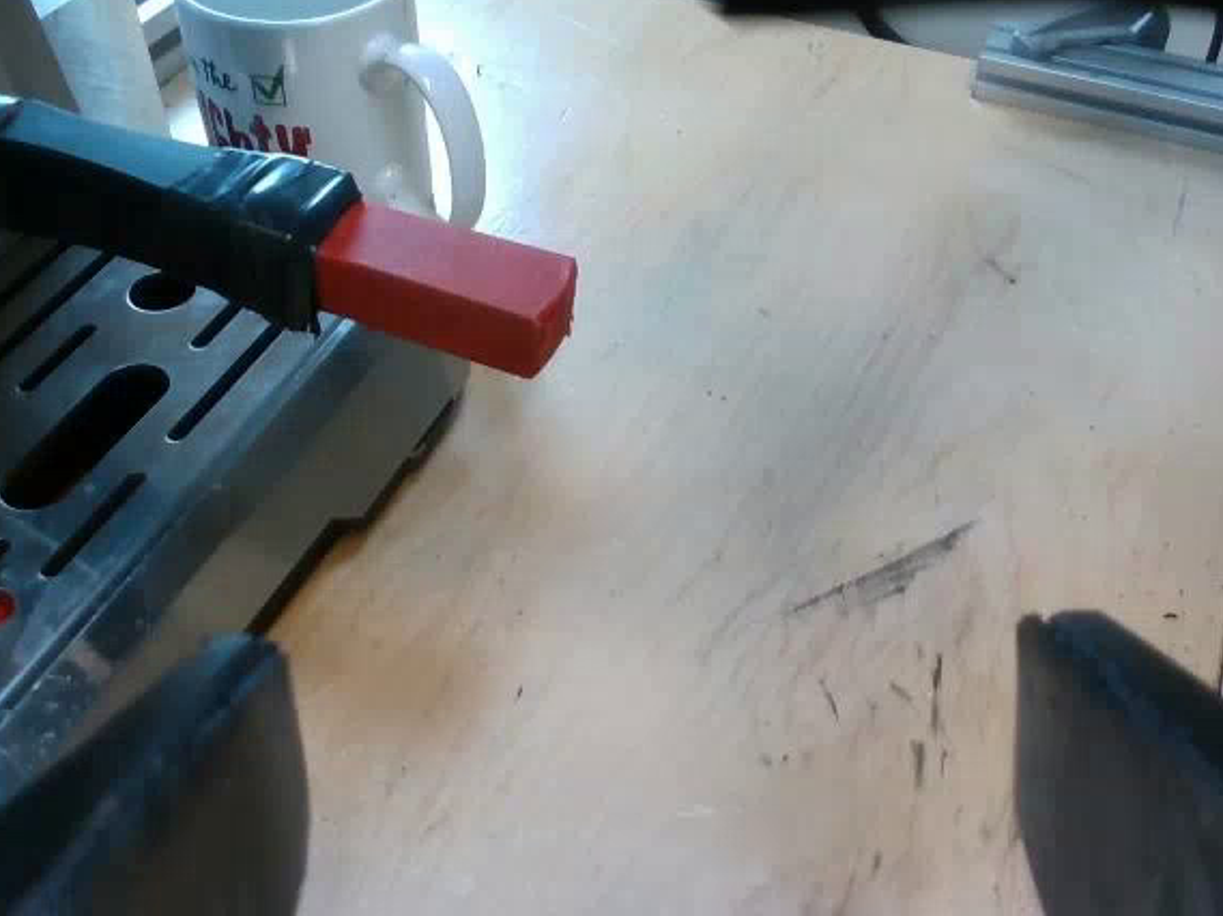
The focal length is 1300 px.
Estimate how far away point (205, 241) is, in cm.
24.4
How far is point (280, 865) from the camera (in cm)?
11.3
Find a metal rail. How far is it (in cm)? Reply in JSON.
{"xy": [1135, 78], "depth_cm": 56.2}
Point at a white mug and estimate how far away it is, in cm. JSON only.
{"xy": [308, 67], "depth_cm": 43.4}
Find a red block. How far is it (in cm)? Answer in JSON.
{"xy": [448, 293], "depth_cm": 23.8}
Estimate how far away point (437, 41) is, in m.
0.609
